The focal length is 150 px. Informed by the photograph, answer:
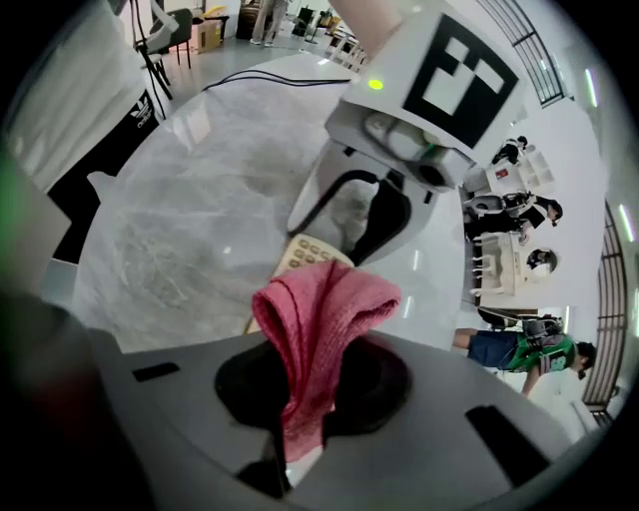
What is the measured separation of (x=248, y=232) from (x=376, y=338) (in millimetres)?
140

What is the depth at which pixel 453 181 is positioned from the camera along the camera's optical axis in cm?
6.9

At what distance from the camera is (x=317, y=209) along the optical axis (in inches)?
4.91

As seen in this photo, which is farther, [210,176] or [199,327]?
[210,176]

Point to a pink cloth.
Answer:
(314, 328)

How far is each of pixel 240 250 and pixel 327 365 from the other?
0.124 metres

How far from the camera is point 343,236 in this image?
18.2 cm

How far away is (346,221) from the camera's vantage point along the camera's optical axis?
18.7cm

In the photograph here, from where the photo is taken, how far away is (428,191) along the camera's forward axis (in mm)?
105

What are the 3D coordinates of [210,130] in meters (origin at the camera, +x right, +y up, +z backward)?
(-0.139, 0.151, -0.137)

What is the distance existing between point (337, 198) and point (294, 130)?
0.119 m

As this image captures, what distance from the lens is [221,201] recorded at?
0.135m

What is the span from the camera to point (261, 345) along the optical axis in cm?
6.2

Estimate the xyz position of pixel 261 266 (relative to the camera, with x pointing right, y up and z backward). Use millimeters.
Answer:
(-57, -18, -142)

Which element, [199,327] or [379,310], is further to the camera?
[199,327]

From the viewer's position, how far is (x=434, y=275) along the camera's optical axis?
0.252 meters

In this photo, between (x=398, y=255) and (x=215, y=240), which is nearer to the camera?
(x=215, y=240)

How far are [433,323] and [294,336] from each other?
31.6 cm
